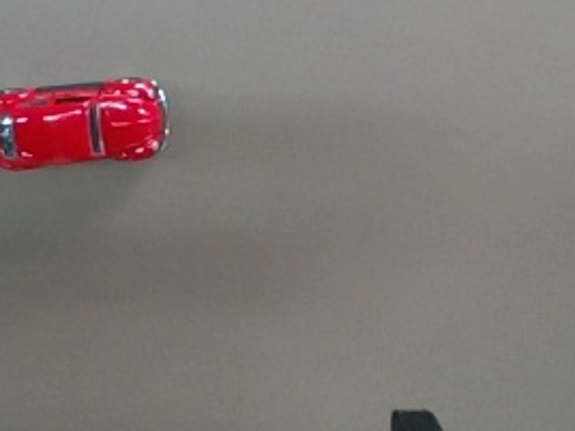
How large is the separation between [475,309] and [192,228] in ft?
0.588

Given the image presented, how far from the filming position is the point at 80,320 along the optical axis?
0.498 meters

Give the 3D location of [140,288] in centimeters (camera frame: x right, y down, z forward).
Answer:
(-8.8, 4.3, 49.6)

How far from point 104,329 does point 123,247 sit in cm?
5.4

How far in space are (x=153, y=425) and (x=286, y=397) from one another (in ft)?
0.270

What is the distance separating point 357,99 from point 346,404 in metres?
0.191

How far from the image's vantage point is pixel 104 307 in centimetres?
49.6

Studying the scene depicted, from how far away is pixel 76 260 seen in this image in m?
0.485

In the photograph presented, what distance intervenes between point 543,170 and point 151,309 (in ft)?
0.801

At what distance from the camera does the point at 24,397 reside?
0.509m

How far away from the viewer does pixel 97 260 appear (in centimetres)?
48.7

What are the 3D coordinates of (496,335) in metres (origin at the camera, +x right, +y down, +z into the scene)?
(0.125, 0.071, 0.534)

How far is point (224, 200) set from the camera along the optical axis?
48.4 cm

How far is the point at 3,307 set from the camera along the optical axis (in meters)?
0.488

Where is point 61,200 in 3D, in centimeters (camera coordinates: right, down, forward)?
(-12.8, -0.8, 46.2)

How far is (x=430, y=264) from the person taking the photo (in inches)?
19.78

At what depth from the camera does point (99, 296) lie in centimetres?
49.4
